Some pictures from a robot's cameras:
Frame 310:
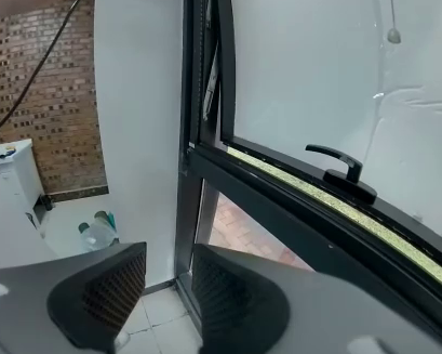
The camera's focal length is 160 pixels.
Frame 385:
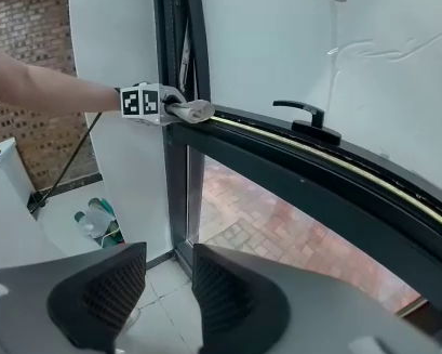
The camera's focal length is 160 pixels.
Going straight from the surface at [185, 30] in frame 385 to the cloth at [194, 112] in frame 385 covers 270 millimetres.
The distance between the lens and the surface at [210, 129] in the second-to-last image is 502 millimetres.
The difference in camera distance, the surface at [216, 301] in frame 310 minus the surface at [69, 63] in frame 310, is -707 millimetres.
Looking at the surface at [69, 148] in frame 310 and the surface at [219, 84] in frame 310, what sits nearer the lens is the surface at [219, 84] in frame 310.
